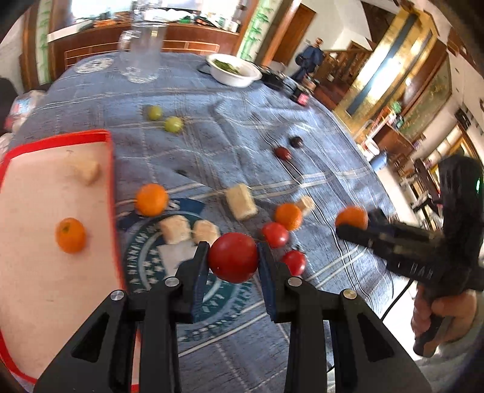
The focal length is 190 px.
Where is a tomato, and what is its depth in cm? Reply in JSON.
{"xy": [233, 257], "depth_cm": 10.6}
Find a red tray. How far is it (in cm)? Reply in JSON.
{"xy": [110, 169], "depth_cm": 17.7}
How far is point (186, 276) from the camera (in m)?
0.09
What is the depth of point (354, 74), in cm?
248.4
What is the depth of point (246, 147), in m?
0.29
